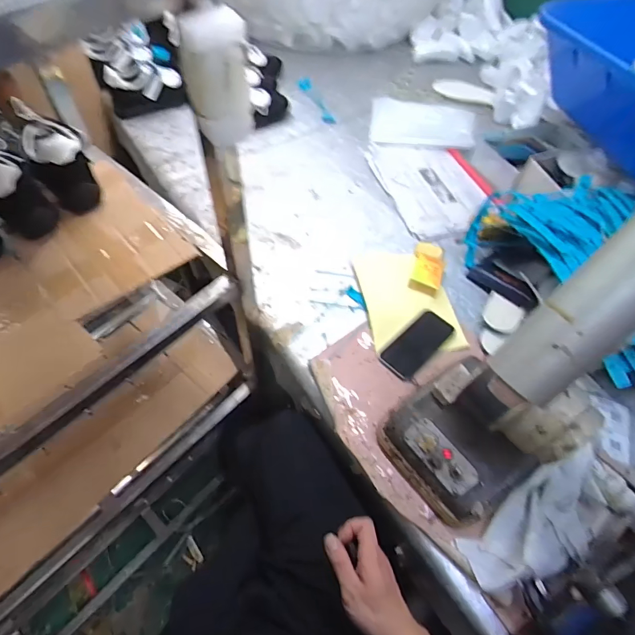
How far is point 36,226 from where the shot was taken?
0.619 metres

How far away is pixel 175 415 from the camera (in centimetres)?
85.0

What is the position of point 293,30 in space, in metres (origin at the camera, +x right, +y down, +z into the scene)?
(-0.076, -0.883, 1.288)

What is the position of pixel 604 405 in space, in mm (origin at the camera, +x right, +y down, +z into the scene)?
(474, 147, 663)

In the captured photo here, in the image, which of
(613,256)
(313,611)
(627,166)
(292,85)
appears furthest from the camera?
(292,85)

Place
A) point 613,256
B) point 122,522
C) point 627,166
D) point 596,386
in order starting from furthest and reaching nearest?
point 122,522
point 627,166
point 596,386
point 613,256

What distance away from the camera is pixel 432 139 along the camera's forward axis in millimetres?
1062

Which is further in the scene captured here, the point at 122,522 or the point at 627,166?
the point at 122,522

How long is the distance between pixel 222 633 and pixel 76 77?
4.247 ft

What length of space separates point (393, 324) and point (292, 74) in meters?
0.941

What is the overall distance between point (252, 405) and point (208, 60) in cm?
79.3

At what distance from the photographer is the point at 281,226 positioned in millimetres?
884

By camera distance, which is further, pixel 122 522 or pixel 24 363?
pixel 122 522

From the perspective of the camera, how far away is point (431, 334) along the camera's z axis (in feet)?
2.414

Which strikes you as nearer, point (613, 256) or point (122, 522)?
point (613, 256)

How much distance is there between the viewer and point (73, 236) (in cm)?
62.9

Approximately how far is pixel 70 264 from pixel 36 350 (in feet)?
0.472

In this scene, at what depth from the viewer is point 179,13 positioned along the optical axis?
0.332 metres

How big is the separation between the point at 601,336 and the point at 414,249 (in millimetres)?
577

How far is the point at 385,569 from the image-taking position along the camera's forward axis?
44.5cm

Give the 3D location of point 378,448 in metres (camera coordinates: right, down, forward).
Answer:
(0.094, 0.204, 0.607)

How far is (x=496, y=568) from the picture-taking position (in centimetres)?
51.5

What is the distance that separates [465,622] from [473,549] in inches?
3.75
